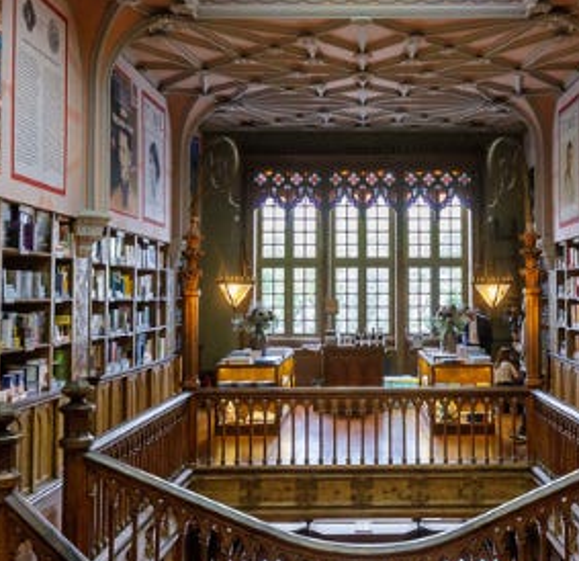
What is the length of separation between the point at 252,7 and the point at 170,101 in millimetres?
4375

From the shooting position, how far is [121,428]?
19.9 ft

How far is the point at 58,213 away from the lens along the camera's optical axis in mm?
8151

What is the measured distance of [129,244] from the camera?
10.9m

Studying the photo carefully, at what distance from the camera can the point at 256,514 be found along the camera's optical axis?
765cm

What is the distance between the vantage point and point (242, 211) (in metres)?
16.1

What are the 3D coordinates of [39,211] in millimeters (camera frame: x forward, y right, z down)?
(7794, -2391, -681)

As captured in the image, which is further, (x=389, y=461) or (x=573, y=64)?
(x=573, y=64)

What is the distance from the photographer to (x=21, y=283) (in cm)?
741

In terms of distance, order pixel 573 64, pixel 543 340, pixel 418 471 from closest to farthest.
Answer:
pixel 418 471 → pixel 573 64 → pixel 543 340

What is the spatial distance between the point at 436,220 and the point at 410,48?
643cm

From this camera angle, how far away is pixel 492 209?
50.7 ft

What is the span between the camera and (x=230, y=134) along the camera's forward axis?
16.0 metres

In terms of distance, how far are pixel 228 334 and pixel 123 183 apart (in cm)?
624

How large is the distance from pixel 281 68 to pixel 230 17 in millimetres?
2442

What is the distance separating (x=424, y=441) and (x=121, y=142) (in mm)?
5459

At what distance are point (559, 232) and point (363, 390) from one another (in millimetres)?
5700

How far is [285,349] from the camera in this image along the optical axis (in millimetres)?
14579

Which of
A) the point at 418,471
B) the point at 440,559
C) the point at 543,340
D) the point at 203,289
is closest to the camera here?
the point at 440,559

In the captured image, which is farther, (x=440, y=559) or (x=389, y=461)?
(x=389, y=461)

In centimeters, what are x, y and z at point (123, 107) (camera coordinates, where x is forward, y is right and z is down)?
(1038, -215, -230)

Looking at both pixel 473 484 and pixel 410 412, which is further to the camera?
pixel 410 412

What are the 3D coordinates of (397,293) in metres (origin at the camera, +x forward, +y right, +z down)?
(15.98, 2.33, 0.27)
